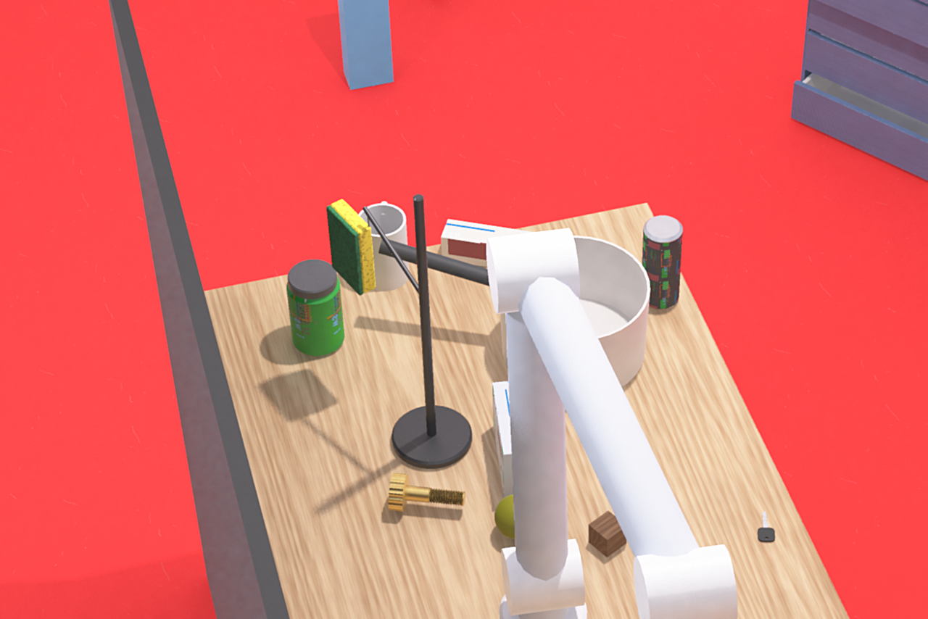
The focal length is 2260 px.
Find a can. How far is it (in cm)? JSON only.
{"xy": [663, 260], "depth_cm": 305.3}
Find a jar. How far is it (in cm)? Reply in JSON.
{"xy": [315, 307], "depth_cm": 300.6}
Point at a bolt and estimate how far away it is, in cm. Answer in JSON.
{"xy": [419, 493], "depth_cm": 285.4}
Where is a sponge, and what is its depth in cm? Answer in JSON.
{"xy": [351, 247], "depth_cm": 285.0}
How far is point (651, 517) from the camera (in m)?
2.228
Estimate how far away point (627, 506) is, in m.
2.243
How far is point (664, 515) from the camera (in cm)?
222.9
